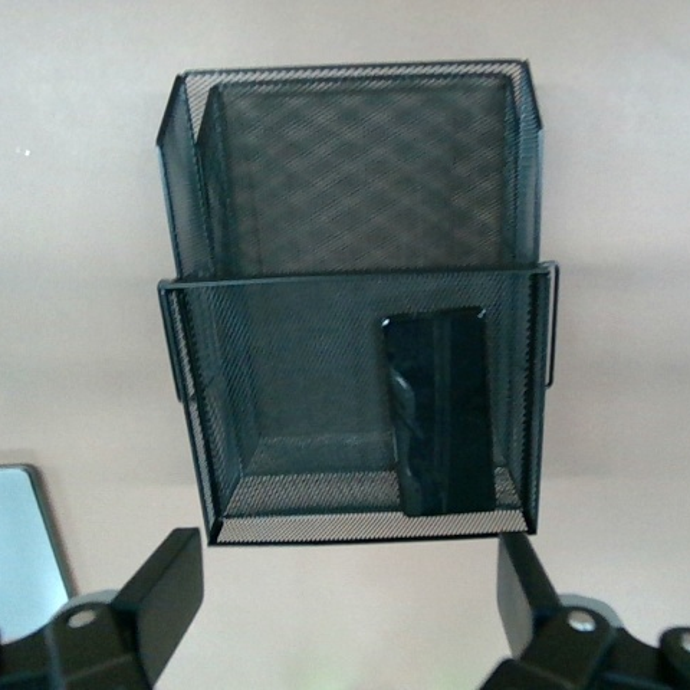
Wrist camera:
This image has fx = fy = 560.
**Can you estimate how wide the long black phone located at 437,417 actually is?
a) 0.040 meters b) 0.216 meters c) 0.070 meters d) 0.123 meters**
c

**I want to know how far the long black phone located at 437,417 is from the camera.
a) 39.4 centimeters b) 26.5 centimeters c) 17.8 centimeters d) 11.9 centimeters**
a

